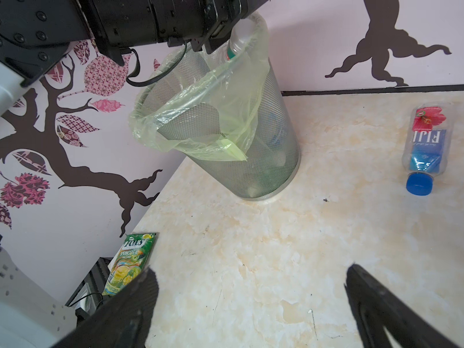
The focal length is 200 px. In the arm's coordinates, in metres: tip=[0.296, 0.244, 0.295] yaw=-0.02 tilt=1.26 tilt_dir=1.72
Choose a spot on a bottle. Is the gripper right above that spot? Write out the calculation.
Bottle: at (426, 144)
Where the gripper would land: (339, 330)
Gap right in the image ≈ 0.205 m
Gap up in the image ≈ 0.203 m
Image right, in the arm's axes = (cos(yaw), sin(yaw)) = (cos(-0.02), sin(-0.02)) = (1.000, -0.020)
Image up, in the arm's axes = (-sin(yaw), cos(yaw)) = (0.020, 1.000)
Move = gap right · image right + gap up · image up = 0.205 · (1.000, -0.020) + 0.203 · (0.020, 1.000) = (0.209, 0.199) m
New position = tip + move = (0.296, 0.244) + (0.209, 0.199) = (0.505, 0.443) m
Distance to move = √(0.209² + 0.199²) = 0.289 m
Lined up (within 0.02 m)? 0.289 ≥ 0.02, so no
